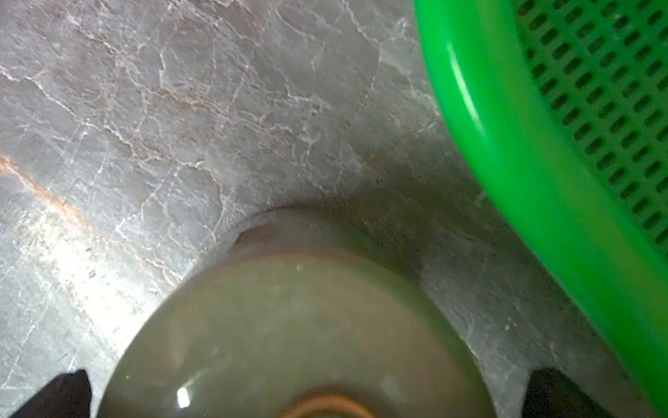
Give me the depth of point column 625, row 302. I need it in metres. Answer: 0.080 metres
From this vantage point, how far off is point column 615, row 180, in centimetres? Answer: 18.0 centimetres
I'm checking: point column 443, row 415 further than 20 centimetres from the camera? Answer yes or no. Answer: No
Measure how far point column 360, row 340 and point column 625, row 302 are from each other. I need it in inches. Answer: 1.7 inches
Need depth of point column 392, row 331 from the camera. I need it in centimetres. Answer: 8.9 centimetres
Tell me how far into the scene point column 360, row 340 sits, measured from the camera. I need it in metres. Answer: 0.087 metres
